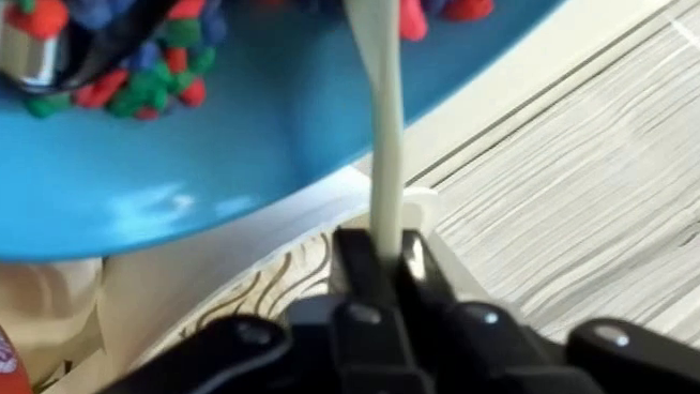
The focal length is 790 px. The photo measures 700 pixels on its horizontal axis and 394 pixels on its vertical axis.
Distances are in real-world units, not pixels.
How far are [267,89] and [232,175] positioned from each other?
20 mm

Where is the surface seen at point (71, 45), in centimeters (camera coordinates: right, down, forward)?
(-4.3, -2.4, 11.7)

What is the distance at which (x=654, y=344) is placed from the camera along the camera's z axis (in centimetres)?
12.5

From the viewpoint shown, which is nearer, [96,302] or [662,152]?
[96,302]

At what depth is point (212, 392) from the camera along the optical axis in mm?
103

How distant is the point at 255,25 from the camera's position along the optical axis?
161 millimetres

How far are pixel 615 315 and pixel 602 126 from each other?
0.368 ft

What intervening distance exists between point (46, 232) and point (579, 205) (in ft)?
1.28

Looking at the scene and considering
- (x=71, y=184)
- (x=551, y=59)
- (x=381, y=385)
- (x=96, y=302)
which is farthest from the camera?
(x=551, y=59)

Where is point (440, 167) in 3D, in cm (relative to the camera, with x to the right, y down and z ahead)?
(5.0, -1.7, 45.7)

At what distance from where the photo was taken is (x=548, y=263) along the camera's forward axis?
0.46 meters

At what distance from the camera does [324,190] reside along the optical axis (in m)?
0.26

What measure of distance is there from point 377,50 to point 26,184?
0.07 meters

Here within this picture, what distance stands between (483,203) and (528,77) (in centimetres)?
7.8

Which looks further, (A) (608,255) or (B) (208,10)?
(A) (608,255)

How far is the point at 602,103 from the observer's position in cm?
49.0

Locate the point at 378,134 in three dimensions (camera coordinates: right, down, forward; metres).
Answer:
(0.005, -0.012, 0.157)

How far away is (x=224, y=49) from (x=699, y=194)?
381 millimetres

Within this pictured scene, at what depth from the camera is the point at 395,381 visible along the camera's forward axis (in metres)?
0.10

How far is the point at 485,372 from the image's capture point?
111 mm

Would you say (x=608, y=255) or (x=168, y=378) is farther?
(x=608, y=255)

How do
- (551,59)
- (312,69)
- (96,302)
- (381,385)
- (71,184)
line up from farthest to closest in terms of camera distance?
(551,59) → (96,302) → (312,69) → (71,184) → (381,385)

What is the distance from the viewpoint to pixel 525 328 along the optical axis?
0.422 ft
